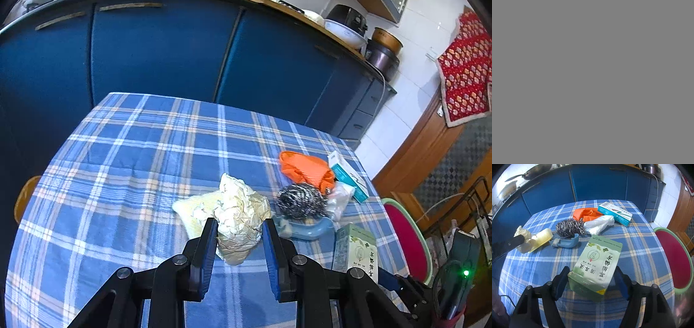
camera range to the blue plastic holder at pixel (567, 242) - 6 inches
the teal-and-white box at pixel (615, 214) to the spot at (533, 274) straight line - 9 inches
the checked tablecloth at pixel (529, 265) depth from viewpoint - 6 inches
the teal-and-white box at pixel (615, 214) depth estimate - 7 inches
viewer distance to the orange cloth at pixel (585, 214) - 7 inches
